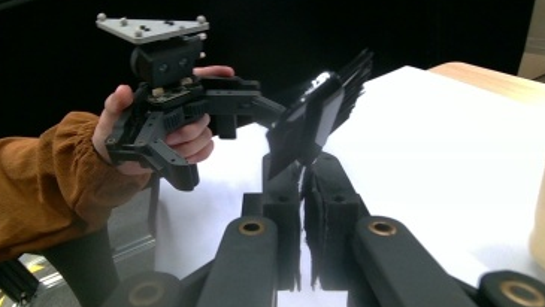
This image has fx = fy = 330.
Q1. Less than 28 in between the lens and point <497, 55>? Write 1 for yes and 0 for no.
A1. 0

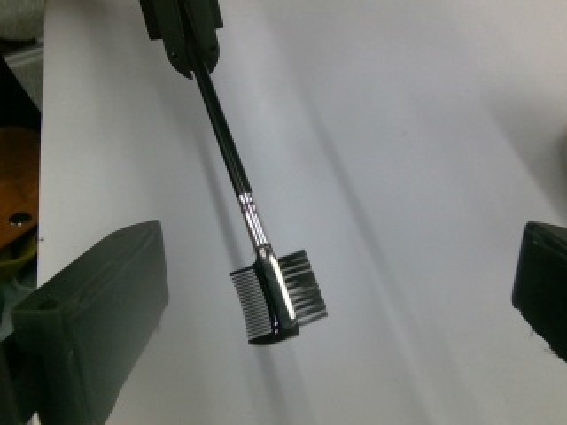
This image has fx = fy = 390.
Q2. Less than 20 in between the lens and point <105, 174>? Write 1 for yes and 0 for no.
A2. 1

